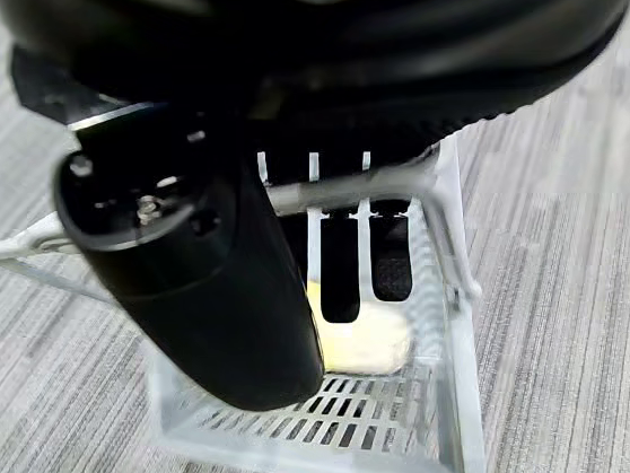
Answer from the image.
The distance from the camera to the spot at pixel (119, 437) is 540 millimetres.
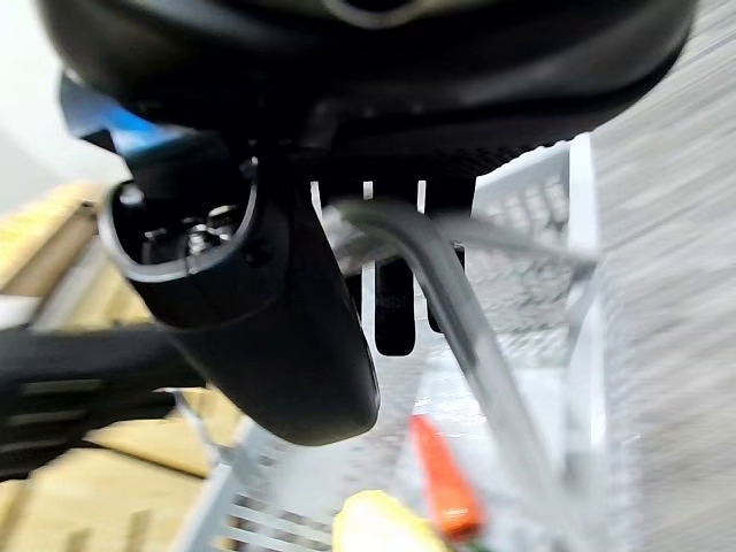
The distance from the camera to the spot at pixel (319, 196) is 91 millimetres.
